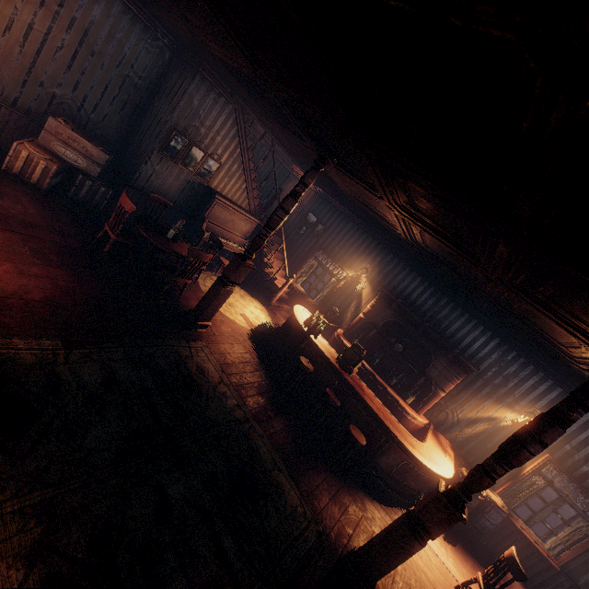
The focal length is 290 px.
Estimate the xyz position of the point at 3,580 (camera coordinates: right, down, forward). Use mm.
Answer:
(-1851, 1816, 1871)

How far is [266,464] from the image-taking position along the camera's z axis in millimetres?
4121

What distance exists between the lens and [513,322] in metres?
5.49

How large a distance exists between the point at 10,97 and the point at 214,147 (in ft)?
12.7

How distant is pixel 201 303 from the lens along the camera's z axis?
555 cm

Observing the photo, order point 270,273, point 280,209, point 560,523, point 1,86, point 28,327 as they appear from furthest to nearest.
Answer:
1. point 560,523
2. point 270,273
3. point 1,86
4. point 280,209
5. point 28,327

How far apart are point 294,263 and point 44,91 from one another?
749 centimetres

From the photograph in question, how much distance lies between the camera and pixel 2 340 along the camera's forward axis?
120 inches

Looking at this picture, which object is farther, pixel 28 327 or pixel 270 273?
pixel 270 273

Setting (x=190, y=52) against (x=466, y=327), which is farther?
(x=466, y=327)

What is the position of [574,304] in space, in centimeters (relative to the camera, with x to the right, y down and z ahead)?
(260, 9, 273)

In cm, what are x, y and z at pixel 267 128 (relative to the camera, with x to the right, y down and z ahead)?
(-69, -423, 750)

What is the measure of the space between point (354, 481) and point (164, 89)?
9.06 meters

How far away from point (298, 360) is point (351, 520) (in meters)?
2.80

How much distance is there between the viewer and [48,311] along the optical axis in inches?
146

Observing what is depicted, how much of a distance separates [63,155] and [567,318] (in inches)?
341

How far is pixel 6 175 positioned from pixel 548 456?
12486mm

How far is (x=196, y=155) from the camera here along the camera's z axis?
23.7 feet

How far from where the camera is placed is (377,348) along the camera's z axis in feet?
28.7

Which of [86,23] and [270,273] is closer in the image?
[86,23]

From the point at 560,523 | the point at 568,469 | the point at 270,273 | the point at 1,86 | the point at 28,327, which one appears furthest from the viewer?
the point at 560,523

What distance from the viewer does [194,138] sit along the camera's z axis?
6988 millimetres

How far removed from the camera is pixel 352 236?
973 centimetres
